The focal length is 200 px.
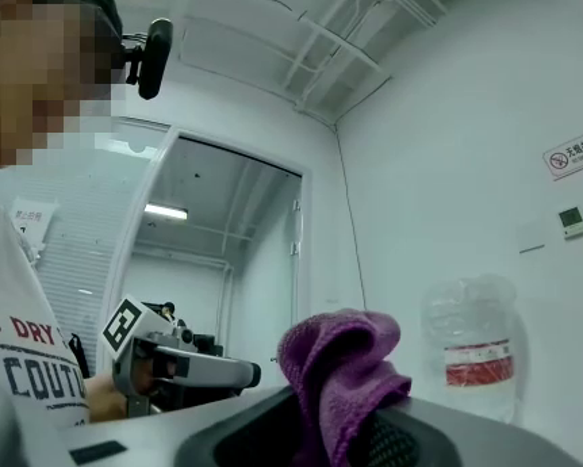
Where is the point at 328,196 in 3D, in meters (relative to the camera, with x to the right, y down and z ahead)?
(0.267, -0.277, 1.530)

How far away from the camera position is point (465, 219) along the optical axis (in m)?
0.623

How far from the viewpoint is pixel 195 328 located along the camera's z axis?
3.737 meters

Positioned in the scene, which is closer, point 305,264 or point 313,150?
point 305,264

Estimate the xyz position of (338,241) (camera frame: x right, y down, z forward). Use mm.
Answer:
(309, 49, 1326)

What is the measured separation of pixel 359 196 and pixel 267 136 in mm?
847

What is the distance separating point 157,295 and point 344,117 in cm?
439.7

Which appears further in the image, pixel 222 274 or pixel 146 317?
pixel 222 274

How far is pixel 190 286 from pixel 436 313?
454.6cm

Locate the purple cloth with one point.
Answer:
[336, 405]

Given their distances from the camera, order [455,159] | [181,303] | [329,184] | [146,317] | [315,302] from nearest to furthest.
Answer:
1. [146,317]
2. [455,159]
3. [315,302]
4. [329,184]
5. [181,303]

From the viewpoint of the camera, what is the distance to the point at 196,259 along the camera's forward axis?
170.16 inches

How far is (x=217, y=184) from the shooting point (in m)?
3.428

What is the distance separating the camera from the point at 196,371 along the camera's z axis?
0.504ft

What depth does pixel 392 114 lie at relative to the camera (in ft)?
4.041

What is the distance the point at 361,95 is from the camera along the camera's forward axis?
66.32 inches

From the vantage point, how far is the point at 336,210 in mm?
1477

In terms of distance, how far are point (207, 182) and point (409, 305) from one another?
3.450 meters
